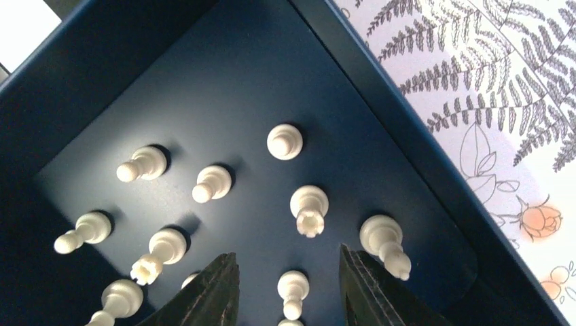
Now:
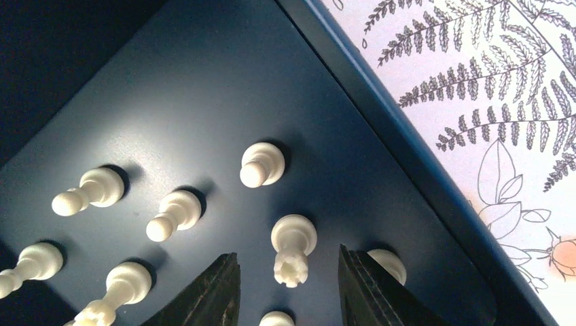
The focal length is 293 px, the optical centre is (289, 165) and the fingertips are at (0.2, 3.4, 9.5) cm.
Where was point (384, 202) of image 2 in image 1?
[384, 176]
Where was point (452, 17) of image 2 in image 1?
[436, 24]
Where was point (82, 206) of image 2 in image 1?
[138, 174]
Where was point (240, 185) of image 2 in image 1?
[265, 159]
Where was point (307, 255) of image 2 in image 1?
[322, 215]
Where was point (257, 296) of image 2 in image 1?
[276, 256]
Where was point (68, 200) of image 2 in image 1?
[129, 168]
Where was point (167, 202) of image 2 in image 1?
[203, 174]
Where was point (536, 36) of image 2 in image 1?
[502, 39]
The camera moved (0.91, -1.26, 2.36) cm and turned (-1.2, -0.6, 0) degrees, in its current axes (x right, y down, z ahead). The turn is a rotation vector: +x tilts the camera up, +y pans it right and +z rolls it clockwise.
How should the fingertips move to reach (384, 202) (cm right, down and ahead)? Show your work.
In image 1: (384, 176)
Lens distortion: small
With the camera's turn undone = (384, 176) rotated by (1.2, 0.6, 0) degrees = (387, 170)
Shift in y = 170 - 202 = -32 px
Pixels from centre = 170 - 165 = 5 px
Depth = (focal length * move down - pixels from centre * move ahead) / shift = (293 * (-1.26) - 5 * 2.36) / (-32) = (-369.18 - 11.8) / (-32) = -380.98 / (-32) = 11.9 cm
Right of the camera = (x - centre x) * depth / focal length = (384 - 289) * 11.9 / 293 = 3.9 cm
Down from the camera = (y - centre y) * depth / focal length = (202 - 165) * 11.9 / 293 = 1.5 cm
Offset = (right, down, depth) - fingertips = (3.9, 1.5, 11.9) - (0.2, 3.4, 9.5) = (3.7, -1.9, 2.4) cm
Between the fingers? no
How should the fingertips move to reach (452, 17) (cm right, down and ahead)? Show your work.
In image 1: (436, 24)
Lens distortion: small, but the point shifts too little to triangulate reliably
Depth by eye ≈ 9.9 cm
Right of the camera = (x - centre x) * depth / focal length = (452 - 289) * 9.9 / 293 = 5.5 cm
Down from the camera = (y - centre y) * depth / focal length = (17 - 165) * 9.9 / 293 = -5.0 cm
Offset = (right, down, depth) - fingertips = (5.5, -5.0, 9.9) - (0.2, 3.4, 9.5) = (5.3, -8.4, 0.4) cm
Between the fingers? no
